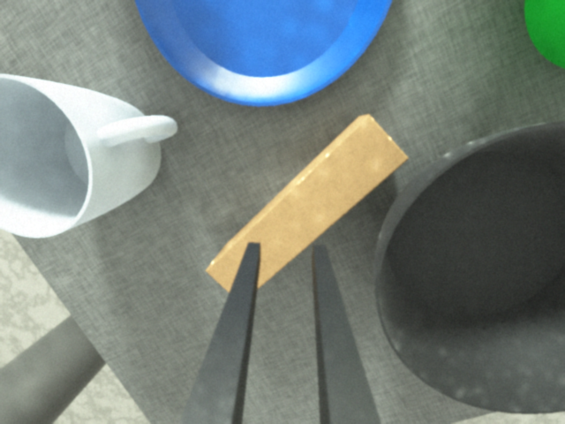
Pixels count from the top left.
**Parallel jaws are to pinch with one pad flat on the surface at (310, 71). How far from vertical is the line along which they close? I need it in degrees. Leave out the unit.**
36

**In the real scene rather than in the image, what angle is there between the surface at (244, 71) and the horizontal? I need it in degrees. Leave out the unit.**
1

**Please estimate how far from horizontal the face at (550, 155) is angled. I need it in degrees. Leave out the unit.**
69

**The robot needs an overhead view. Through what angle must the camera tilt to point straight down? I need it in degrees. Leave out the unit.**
17

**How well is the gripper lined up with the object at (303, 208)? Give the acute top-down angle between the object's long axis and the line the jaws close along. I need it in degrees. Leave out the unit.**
46

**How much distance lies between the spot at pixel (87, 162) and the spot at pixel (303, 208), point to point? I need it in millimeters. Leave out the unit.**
165

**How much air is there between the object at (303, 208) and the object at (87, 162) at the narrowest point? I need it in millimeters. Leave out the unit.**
68

